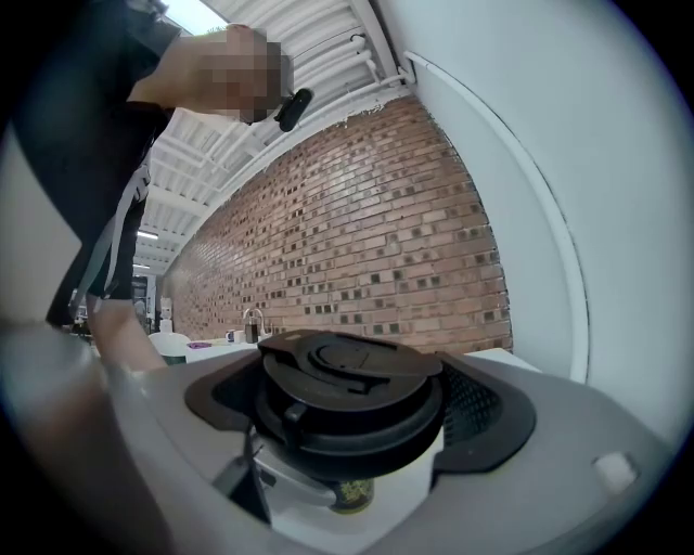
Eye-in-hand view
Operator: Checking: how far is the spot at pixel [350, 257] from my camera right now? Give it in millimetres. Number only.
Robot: 852
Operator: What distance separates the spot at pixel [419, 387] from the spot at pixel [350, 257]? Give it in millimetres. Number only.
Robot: 795
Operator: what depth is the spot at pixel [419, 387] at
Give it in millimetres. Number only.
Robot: 69
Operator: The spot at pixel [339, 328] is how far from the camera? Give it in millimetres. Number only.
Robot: 819
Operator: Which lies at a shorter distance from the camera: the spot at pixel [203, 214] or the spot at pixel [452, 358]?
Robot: spot at pixel [452, 358]
